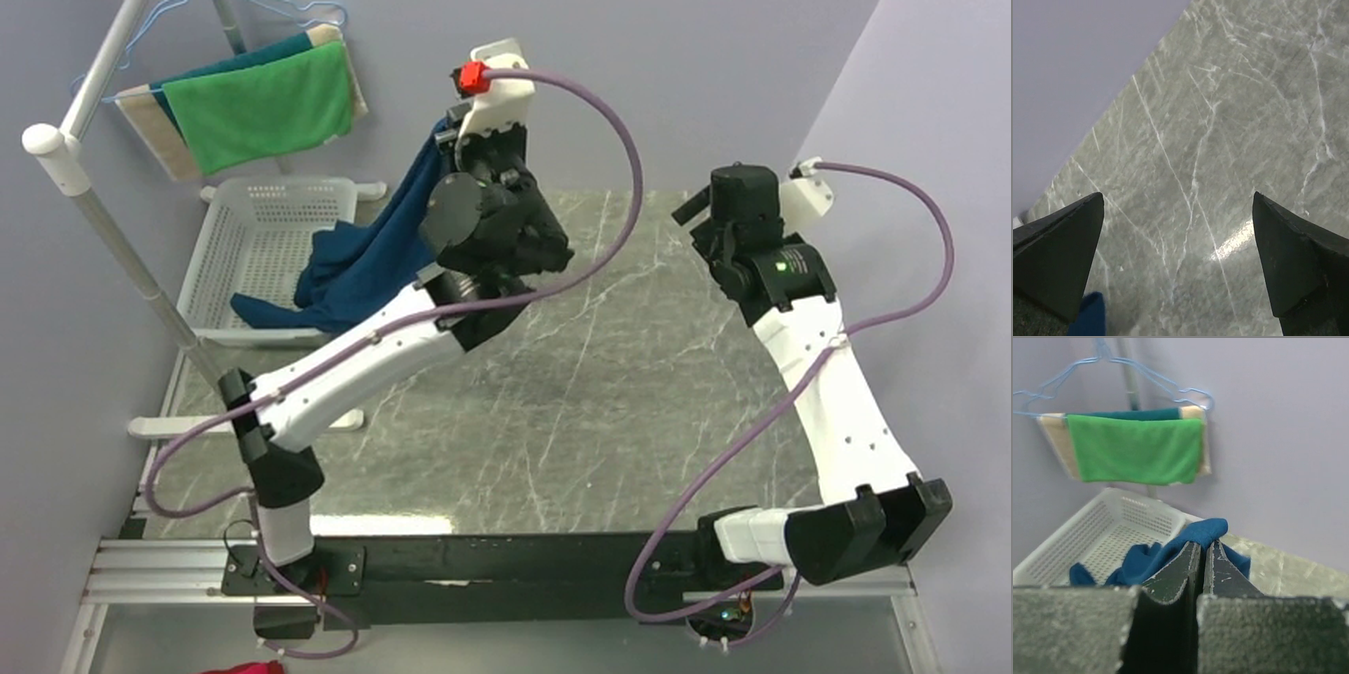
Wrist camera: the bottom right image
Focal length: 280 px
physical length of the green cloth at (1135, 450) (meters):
0.28
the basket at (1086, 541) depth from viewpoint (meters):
0.75
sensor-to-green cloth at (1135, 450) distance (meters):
0.61
